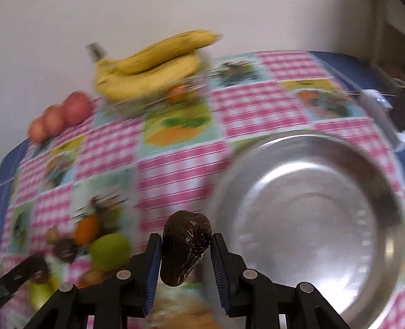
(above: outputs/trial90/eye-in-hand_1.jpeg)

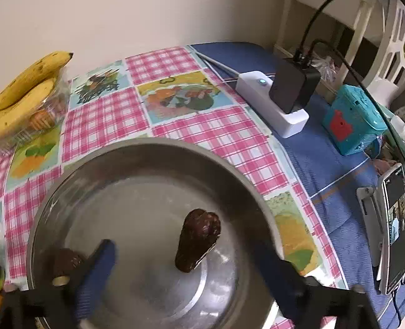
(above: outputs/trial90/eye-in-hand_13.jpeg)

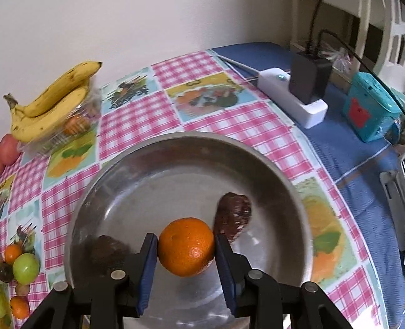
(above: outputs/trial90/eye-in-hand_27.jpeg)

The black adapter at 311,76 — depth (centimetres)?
18.9 centimeters
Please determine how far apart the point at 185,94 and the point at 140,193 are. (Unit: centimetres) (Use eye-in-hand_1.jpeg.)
16.4 centimeters
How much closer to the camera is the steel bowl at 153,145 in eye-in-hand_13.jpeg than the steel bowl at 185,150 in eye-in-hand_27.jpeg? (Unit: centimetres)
2.8 centimeters
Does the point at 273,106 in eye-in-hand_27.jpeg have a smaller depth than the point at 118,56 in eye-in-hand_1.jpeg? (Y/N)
Y
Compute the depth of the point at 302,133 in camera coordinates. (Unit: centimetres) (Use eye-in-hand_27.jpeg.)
22.3 centimeters
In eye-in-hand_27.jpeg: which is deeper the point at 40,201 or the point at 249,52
The point at 249,52
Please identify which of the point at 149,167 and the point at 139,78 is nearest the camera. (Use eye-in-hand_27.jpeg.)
The point at 149,167
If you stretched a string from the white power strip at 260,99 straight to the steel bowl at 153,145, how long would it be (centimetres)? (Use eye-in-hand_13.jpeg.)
16.1 centimeters
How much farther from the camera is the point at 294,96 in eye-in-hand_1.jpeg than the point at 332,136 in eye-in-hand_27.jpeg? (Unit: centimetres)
4.9 centimeters
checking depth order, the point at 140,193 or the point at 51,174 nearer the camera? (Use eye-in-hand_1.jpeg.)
The point at 140,193
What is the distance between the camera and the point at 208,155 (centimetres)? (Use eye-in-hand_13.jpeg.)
17.5 centimeters
